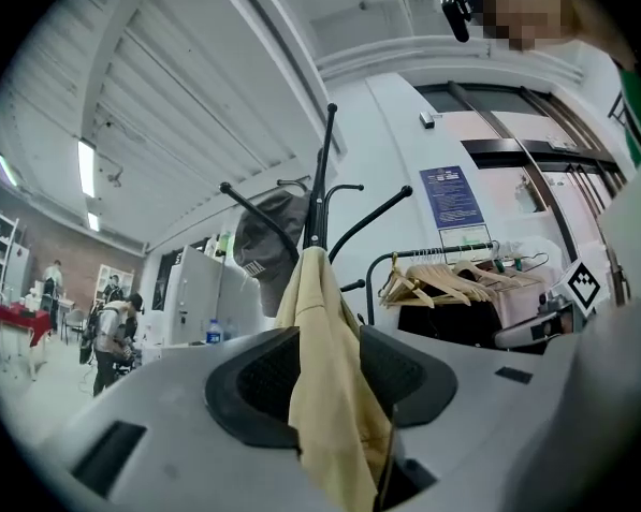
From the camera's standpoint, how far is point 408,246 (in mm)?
841

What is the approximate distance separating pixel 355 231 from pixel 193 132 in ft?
5.614

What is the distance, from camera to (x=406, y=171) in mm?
977

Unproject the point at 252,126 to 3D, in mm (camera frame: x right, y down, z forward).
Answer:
(-562, -1048, 1044)

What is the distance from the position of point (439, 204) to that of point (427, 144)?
58.9 cm

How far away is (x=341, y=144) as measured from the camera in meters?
1.235

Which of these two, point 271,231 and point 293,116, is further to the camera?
point 293,116

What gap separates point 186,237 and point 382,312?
3.258 meters

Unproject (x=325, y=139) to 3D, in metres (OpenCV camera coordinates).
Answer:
(0.010, -0.263, 0.313)

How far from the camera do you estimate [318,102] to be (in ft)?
2.919

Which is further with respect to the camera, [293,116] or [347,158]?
[347,158]

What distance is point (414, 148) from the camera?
99.3cm

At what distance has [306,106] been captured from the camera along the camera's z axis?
791mm

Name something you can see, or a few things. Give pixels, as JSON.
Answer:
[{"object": "tan garment", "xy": [331, 394]}]

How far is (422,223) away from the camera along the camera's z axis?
837 millimetres

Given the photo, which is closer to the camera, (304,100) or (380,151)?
(304,100)

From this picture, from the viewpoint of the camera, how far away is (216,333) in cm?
63.5

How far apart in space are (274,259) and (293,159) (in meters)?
1.425
